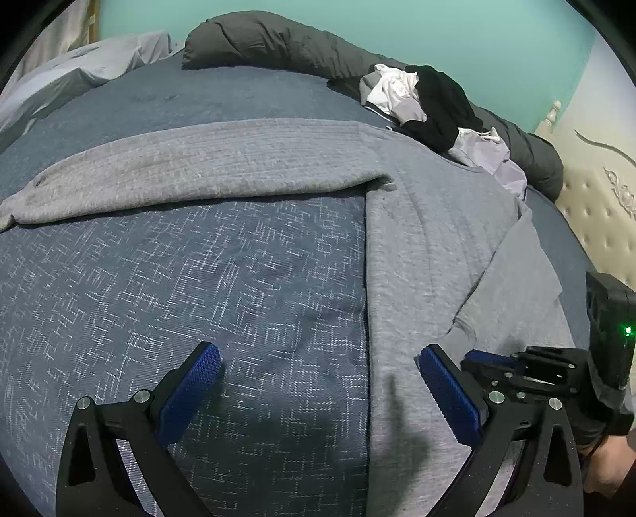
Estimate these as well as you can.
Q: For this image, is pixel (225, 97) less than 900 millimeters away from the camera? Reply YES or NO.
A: YES
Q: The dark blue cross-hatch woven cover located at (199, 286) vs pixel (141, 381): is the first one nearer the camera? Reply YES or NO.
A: NO
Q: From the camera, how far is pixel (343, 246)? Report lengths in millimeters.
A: 216 millimeters
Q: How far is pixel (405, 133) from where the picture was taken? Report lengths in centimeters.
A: 42.8 centimeters
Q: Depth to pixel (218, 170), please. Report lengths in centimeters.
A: 20.7 centimeters
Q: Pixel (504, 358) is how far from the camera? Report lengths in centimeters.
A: 15.3 centimeters
